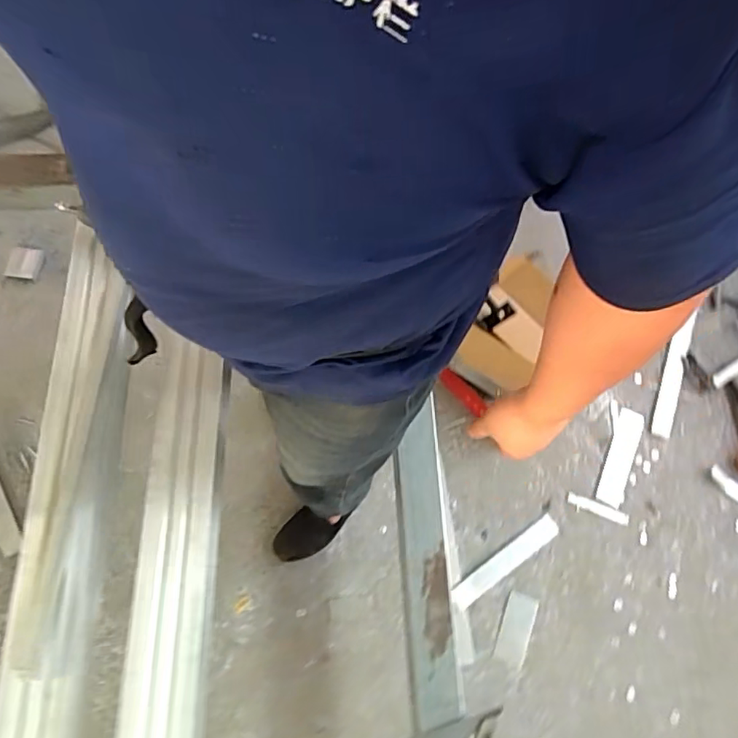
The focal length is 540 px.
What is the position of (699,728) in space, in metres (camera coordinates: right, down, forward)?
(0.745, 0.811, 1.198)

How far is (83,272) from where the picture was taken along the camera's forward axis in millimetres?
962

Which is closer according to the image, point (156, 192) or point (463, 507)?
point (156, 192)

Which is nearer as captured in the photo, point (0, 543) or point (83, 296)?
point (83, 296)

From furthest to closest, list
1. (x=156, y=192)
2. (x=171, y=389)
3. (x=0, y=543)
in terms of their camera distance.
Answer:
(x=0, y=543) → (x=171, y=389) → (x=156, y=192)

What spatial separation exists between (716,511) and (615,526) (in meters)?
0.262

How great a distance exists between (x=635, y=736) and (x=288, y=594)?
840 millimetres

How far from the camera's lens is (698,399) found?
57.86 inches

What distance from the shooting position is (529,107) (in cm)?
16.2

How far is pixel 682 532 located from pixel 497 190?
56.89 inches

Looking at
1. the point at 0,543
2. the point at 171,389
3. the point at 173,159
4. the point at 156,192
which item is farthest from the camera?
the point at 0,543

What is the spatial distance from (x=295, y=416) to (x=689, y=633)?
1.220 meters

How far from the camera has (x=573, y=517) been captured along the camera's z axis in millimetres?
1348

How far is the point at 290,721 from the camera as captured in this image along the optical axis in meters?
1.152

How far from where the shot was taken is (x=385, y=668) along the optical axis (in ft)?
3.881

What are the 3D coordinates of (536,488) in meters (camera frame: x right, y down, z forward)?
(0.424, 0.306, 1.370)

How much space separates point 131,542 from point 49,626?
1.704 feet

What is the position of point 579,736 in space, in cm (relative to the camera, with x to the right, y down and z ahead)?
(46.7, 81.9, 117.3)

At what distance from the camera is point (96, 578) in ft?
2.637

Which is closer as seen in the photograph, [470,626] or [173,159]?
[173,159]

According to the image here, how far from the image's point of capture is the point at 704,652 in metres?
1.255

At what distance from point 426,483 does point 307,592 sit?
0.474 meters

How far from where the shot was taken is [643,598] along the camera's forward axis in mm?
1292
